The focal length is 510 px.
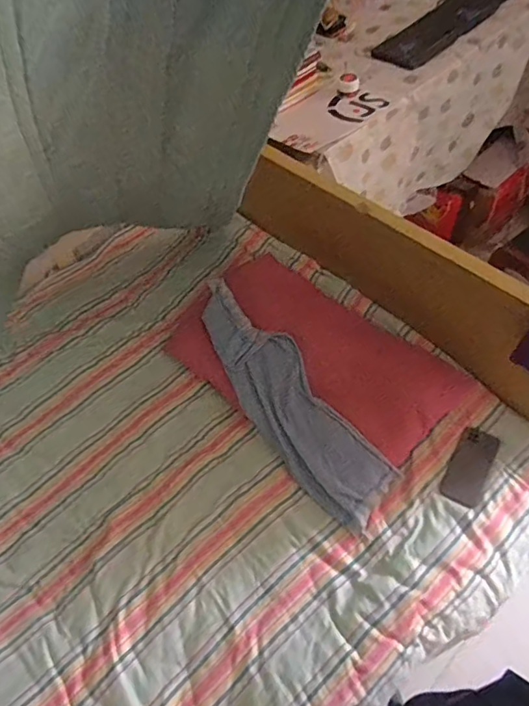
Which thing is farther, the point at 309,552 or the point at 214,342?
the point at 214,342

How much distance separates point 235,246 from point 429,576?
0.956 metres

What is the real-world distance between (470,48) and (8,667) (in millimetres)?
1830

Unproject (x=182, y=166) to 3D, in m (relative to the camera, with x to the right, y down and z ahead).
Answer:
(-0.167, -0.381, 1.039)

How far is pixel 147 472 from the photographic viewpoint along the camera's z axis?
3.897ft

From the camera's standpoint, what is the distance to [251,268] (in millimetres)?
1291

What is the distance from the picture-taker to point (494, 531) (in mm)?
1041

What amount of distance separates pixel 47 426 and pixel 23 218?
0.515 metres

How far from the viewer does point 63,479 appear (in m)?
1.173

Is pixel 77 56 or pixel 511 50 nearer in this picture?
pixel 77 56

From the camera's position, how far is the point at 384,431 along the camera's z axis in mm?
1110

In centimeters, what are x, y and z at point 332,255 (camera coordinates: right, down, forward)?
(18.2, -26.0, 135.7)

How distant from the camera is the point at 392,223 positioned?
1010 mm

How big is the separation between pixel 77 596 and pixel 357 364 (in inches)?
30.19

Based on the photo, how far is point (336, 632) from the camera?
0.961m

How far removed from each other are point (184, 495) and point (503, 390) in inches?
29.34

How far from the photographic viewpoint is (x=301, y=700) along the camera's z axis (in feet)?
2.961

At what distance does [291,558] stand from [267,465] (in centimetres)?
20.2

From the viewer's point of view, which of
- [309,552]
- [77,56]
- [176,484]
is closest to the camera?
[77,56]

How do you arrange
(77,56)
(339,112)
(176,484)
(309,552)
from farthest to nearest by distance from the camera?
(339,112)
(176,484)
(309,552)
(77,56)

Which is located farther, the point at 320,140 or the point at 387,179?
the point at 387,179

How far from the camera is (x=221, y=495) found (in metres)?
1.135

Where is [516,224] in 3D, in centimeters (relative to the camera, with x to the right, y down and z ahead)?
(99.2, -50.6, 199.9)
